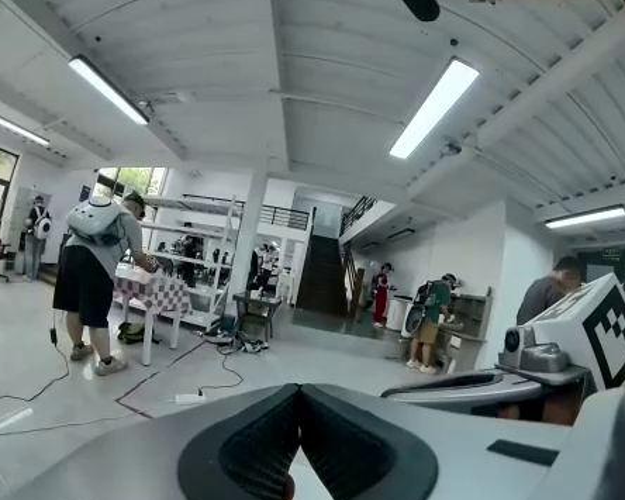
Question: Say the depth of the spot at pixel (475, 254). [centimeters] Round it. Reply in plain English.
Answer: In this image, the depth of the spot at pixel (475, 254) is roughly 310cm.

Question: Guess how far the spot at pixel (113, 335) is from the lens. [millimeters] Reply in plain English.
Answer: From the lens, the spot at pixel (113, 335) is about 1660mm away.

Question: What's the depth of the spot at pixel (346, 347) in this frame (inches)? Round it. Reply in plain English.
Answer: From where the picture was taken, the spot at pixel (346, 347) is about 125in away.

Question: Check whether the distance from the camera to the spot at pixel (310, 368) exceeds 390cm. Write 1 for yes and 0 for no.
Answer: 0

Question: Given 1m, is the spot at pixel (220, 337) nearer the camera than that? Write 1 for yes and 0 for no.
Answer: 0

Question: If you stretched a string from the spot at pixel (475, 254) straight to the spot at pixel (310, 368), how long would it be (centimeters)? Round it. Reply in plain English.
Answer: The direct distance between the spot at pixel (475, 254) and the spot at pixel (310, 368) works out to 313cm.

